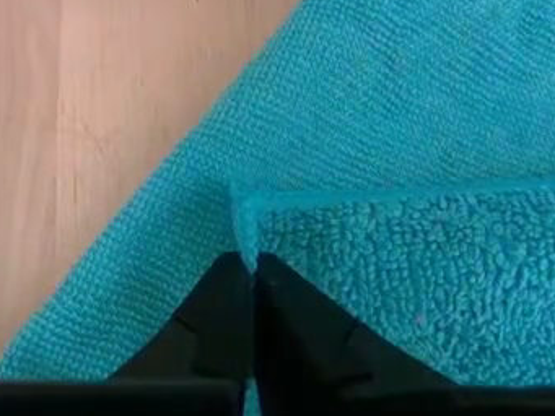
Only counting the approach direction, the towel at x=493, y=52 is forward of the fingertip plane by 3.3 cm.
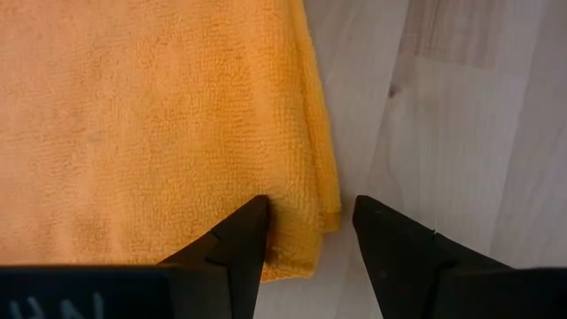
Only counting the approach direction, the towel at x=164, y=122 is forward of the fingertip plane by 1.2 cm.
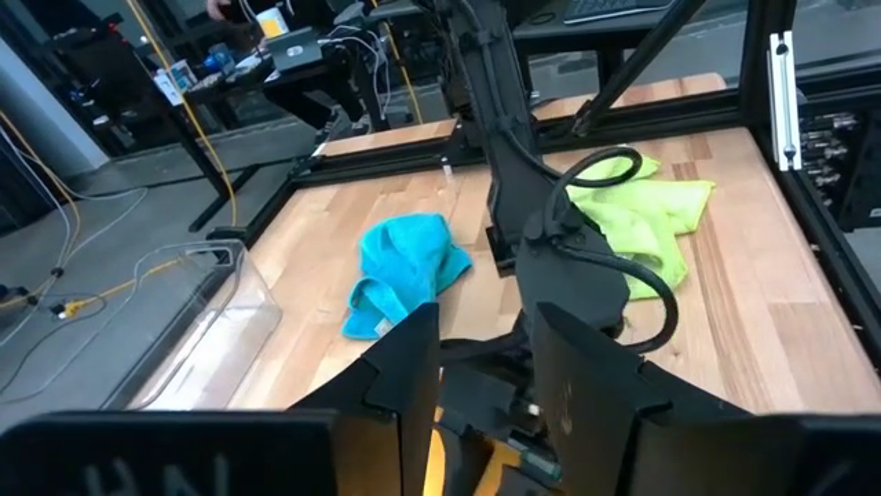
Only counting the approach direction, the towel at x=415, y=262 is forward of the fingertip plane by 36.1 cm.
